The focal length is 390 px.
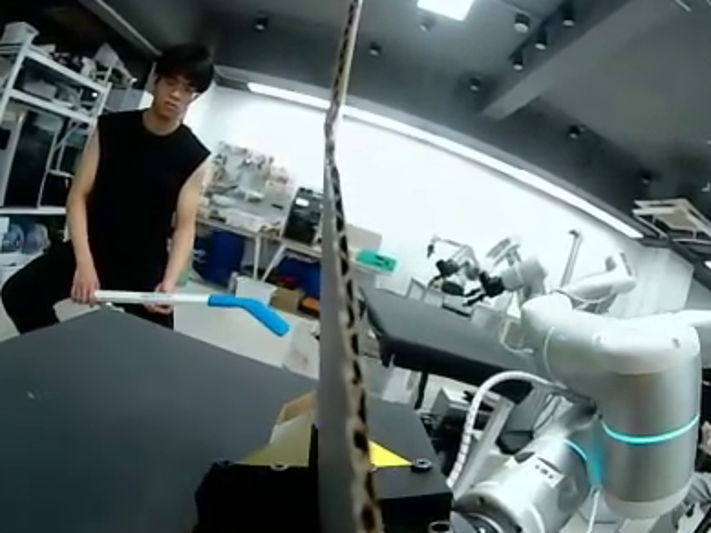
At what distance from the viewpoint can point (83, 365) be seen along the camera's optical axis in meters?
0.44

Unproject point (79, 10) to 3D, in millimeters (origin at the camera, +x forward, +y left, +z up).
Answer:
(2815, 3044, 3036)

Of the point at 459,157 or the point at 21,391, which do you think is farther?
the point at 459,157

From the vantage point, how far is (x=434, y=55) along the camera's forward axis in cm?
391.1

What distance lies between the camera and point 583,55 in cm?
227.3

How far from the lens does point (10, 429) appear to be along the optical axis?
249 millimetres

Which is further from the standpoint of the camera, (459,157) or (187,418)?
(459,157)

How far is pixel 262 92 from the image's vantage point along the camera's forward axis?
4.79 meters

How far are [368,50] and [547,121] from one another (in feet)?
8.35

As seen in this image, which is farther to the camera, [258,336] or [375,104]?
[375,104]

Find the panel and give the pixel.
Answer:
(342, 318)

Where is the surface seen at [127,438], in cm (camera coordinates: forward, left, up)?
(33.9, 24.9, -18.8)

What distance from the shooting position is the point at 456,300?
163.21 inches

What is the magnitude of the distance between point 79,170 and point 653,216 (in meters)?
6.13

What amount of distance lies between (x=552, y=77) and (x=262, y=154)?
3.64 meters

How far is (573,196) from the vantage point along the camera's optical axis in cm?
496.3

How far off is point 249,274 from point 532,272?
3779mm

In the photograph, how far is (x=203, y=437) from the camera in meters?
0.41
